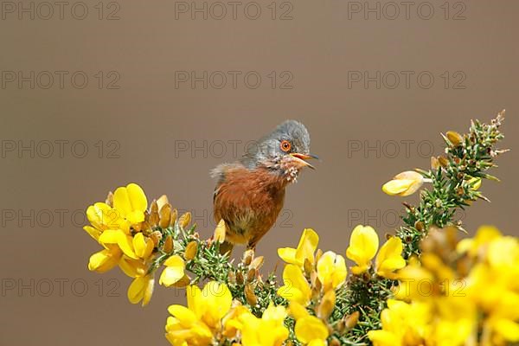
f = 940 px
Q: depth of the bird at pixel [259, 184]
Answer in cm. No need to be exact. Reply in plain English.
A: The range from the camera to the bird at pixel [259, 184] is 50 centimeters.
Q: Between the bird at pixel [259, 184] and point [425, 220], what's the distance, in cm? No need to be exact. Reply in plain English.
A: The vector from the bird at pixel [259, 184] to point [425, 220] has a length of 22 centimeters.
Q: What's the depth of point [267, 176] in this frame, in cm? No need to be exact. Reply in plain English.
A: The distance between the lens and point [267, 176] is 50 centimeters.
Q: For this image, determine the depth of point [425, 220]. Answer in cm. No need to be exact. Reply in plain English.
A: In this image, the depth of point [425, 220] is roughly 28 centimeters.
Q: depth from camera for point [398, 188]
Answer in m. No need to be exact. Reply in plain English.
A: The distance between the lens and point [398, 188] is 0.28 meters.
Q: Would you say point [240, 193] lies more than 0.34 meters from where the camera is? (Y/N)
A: Y
